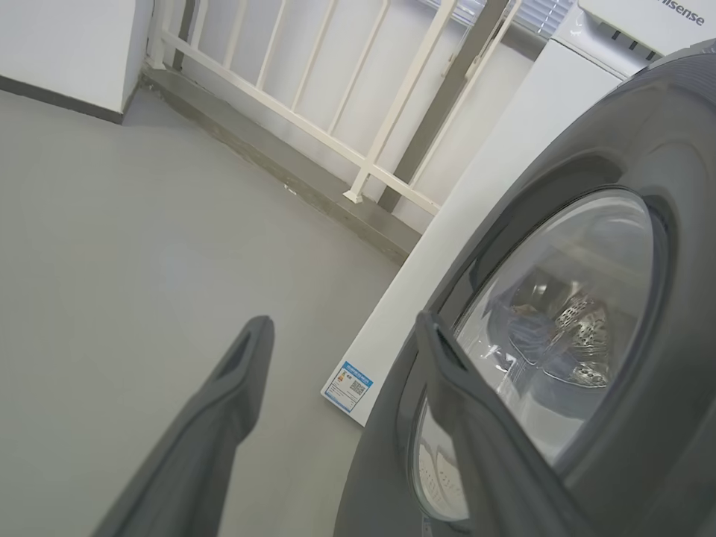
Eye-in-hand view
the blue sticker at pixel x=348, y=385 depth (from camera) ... 26in
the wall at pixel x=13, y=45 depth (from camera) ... 36in
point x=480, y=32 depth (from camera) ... 46in
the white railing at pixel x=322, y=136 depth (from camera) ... 50in
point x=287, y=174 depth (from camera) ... 52in
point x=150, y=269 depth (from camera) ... 30in
